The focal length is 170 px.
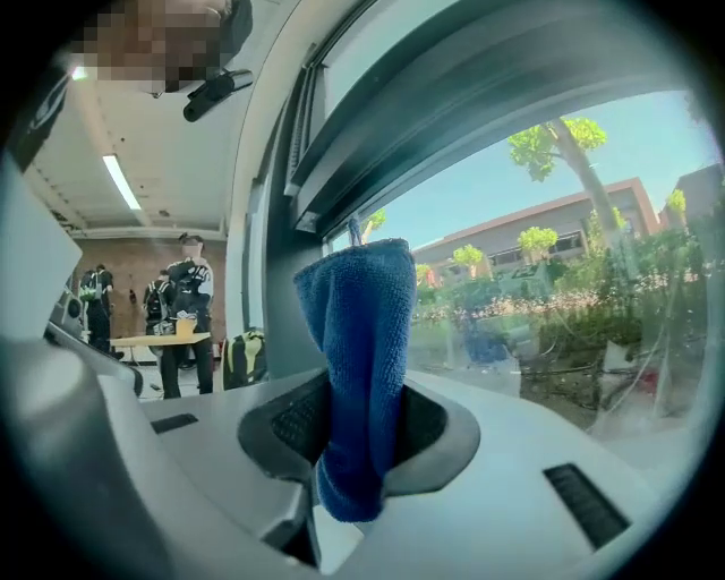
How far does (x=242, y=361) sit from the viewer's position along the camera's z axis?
25.66 inches

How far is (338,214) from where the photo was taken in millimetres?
297

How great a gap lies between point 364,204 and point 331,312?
0.23 meters

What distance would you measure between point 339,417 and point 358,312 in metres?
0.06

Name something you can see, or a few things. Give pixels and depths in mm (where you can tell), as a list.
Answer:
- blue cloth (359, 351): 74 mm
- window glass (565, 261)

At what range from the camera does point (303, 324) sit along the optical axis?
0.990 feet

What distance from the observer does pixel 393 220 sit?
0.26 meters

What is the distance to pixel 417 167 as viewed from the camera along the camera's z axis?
18.4 cm

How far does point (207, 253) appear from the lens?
293.2 centimetres

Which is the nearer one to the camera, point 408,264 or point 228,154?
point 408,264

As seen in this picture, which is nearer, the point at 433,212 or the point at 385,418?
the point at 385,418

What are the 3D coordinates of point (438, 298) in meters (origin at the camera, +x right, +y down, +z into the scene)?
(0.099, 0.017, 0.213)

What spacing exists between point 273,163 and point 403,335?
438 mm

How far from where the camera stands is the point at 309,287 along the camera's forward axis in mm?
98

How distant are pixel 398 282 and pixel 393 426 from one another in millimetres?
68

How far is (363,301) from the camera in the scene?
0.254ft

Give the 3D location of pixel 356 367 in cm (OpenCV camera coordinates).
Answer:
(-0.3, 3.7, 7.3)

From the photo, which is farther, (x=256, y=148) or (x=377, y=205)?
(x=256, y=148)
